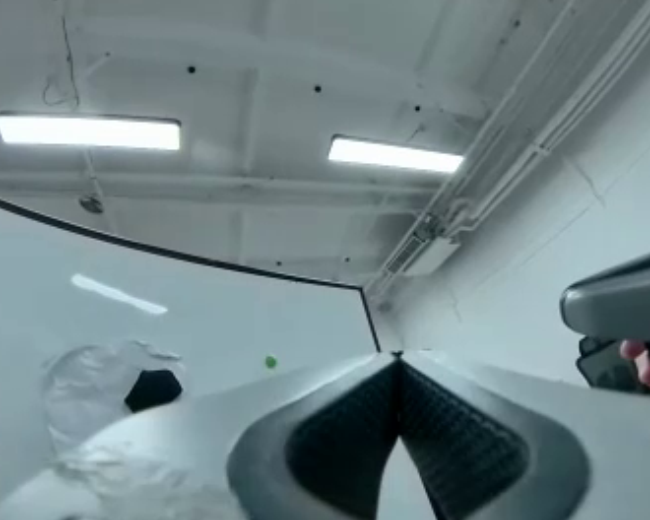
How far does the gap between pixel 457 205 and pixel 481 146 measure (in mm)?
883

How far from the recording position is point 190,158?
2.87 m

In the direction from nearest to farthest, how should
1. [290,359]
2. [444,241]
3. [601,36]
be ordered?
[290,359] → [601,36] → [444,241]

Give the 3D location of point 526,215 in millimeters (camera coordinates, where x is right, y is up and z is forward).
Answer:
(2372, 451, 2974)

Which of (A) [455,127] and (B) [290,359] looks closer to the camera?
(B) [290,359]

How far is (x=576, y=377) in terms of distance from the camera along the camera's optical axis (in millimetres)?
2515

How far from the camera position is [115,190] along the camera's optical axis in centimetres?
282.5

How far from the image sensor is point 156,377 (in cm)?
57.3

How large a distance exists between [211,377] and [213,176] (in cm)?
269.9

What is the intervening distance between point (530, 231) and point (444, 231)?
109.9 cm

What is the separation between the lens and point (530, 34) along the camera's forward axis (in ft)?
6.81

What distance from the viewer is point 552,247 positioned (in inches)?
106.80

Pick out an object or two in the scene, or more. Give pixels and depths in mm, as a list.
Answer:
- black eraser [154,389]: 563 mm
- green magnet [270,363]: 804 mm
- whiteboard [243,322]: 822 mm

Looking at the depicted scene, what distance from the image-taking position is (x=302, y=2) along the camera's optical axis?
5.839ft

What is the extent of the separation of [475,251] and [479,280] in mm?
417

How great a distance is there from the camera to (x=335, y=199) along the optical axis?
353.3cm

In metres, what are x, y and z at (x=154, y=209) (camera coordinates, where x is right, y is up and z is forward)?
(-1.920, 0.494, 3.188)

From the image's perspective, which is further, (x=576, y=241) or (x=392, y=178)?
(x=392, y=178)
